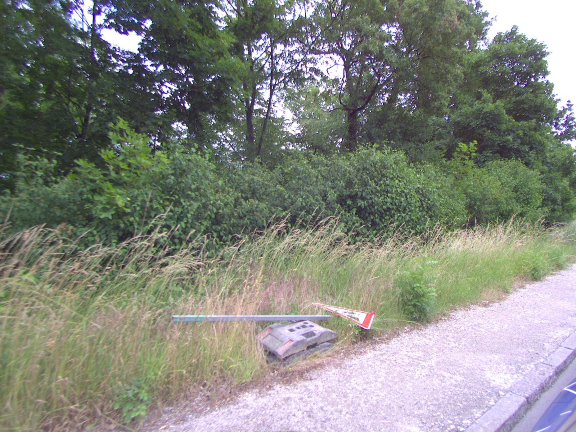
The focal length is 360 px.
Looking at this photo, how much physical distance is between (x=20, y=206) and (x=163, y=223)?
62.8 inches

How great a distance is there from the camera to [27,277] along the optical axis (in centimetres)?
389

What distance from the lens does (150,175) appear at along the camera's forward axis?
467cm

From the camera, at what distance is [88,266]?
156 inches

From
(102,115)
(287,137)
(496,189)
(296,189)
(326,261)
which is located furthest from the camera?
(287,137)

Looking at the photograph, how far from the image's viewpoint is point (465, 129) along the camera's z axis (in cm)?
1882

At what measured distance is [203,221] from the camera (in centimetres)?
505

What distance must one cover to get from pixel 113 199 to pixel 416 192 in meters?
5.80

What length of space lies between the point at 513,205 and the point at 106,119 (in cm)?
1248

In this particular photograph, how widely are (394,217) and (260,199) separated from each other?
108 inches

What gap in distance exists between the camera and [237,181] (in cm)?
558

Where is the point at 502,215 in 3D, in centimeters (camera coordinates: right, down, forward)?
(718, -3, 1197)

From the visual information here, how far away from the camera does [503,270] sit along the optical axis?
6.97m

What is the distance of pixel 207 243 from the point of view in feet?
15.7

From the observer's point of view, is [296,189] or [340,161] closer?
[296,189]

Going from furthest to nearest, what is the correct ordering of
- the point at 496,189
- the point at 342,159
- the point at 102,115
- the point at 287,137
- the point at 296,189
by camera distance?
the point at 287,137 > the point at 496,189 > the point at 342,159 > the point at 102,115 > the point at 296,189

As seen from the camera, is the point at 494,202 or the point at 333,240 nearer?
the point at 333,240

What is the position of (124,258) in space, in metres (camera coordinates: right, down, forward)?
(-1.85, 0.46, 4.05)

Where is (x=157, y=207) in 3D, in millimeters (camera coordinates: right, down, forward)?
(-1840, -109, 5024)

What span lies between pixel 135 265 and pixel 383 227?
4.63 m

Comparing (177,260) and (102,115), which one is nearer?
(177,260)

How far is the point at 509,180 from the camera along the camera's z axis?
12.3m

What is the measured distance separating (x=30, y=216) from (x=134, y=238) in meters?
1.06
